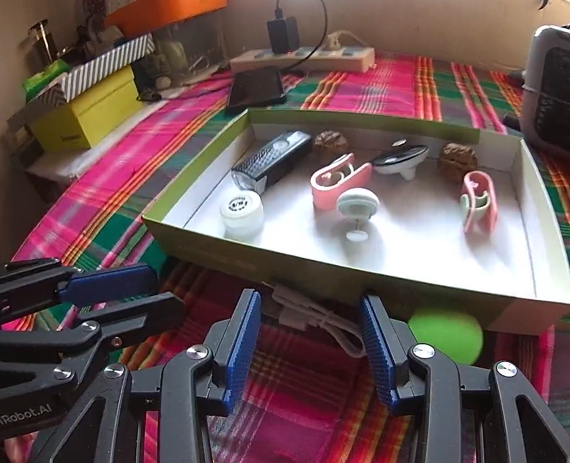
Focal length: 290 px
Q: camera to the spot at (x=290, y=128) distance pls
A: 24.7 cm
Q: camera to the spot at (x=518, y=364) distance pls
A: 9.8 cm
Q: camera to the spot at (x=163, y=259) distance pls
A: 19.2 cm
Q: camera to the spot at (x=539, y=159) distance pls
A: 19.2 cm
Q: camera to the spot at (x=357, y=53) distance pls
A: 38.0 cm
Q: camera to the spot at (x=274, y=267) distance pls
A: 14.0 cm
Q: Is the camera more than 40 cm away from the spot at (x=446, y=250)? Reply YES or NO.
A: NO
